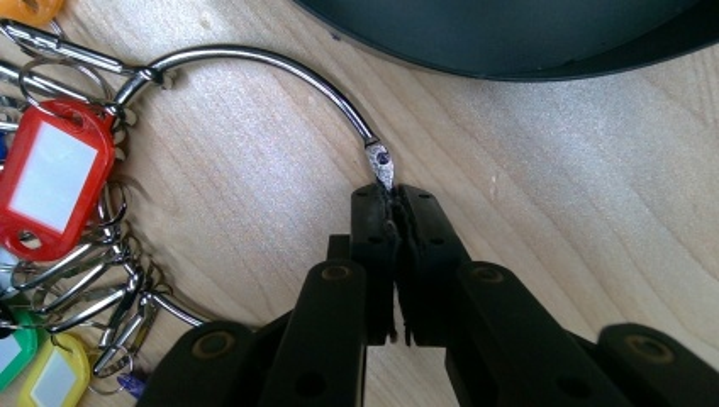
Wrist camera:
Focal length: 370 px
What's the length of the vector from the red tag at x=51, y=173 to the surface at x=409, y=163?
Straight line: 93 millimeters.

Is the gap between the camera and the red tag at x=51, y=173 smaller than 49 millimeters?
No.

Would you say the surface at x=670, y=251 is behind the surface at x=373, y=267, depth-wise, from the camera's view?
Yes.

